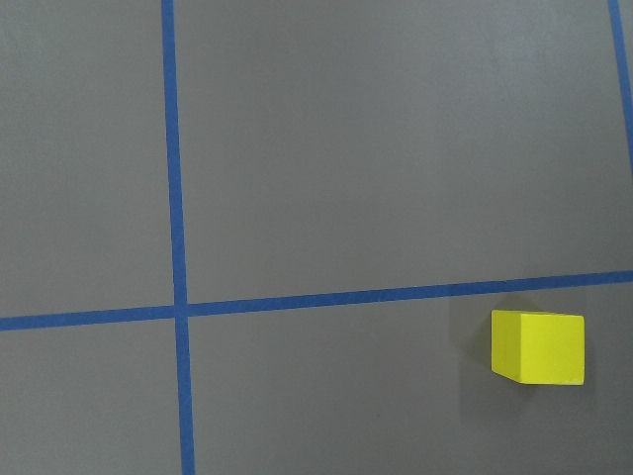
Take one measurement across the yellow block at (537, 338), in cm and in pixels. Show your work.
Real size ~ 5.2 cm
Opposite edges: (536, 383), (539, 312)
Apparent size = sqrt((539 - 536)**2 + (383 - 312)**2) = 71 px
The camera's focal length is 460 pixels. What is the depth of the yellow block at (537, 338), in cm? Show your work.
Depth = focal length * real size / apparent size = 460 * 5.2 / 71 = 33.7 cm
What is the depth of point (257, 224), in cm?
37.6
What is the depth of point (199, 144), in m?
0.377
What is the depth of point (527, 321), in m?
0.338
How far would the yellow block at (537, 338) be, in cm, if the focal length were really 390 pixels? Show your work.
Depth = focal length * real size / apparent size = 390 * 5.2 / 71 = 28.6 cm
